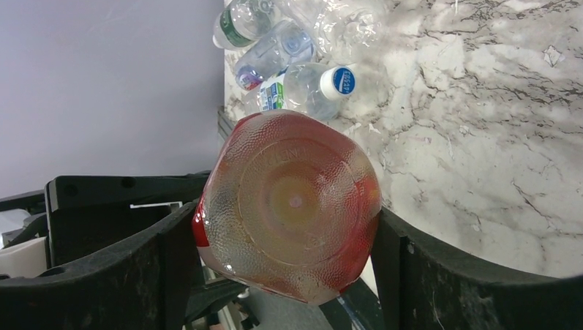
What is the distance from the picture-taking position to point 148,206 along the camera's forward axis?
24.8cm

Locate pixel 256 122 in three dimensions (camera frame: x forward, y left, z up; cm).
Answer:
(12.2, 1.3, 1.6)

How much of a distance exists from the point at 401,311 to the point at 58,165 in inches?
31.50

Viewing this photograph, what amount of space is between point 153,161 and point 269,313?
45.6 centimetres

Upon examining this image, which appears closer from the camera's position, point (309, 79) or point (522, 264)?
point (522, 264)

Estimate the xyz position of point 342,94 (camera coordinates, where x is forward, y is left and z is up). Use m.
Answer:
(0.294, -0.048, 0.066)

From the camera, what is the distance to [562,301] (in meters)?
0.04

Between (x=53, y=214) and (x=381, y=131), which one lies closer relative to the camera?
(x=53, y=214)

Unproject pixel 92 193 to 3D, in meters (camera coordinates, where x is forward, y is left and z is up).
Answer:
(0.208, 0.130, -0.019)

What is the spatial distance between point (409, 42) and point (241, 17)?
26.3 centimetres

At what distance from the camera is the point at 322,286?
116mm

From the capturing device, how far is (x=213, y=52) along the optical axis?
720mm

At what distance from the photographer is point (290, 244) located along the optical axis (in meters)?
0.12

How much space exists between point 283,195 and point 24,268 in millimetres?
187

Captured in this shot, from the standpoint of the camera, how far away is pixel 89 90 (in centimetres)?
64.8

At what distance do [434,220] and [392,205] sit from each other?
0.05 metres

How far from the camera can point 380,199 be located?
0.420 ft

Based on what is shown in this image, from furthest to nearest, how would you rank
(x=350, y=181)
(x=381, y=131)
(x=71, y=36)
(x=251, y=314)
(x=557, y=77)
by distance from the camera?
1. (x=251, y=314)
2. (x=71, y=36)
3. (x=381, y=131)
4. (x=557, y=77)
5. (x=350, y=181)

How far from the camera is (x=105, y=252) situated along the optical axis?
3.54 inches

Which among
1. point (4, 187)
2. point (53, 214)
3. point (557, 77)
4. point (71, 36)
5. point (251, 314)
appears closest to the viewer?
point (557, 77)

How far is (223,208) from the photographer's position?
0.12 meters

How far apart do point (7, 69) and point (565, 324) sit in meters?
0.79

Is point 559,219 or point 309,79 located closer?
point 559,219
